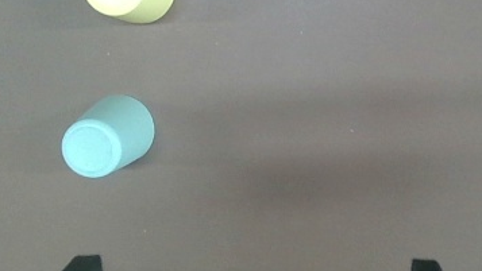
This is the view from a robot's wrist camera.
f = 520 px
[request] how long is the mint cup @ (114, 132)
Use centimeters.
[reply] Around 9.7 centimeters, longest side.
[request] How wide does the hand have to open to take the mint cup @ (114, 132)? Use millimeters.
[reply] I'd say 65 millimeters.
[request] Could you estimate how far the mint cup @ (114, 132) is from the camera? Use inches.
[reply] Its depth is about 18.8 inches.
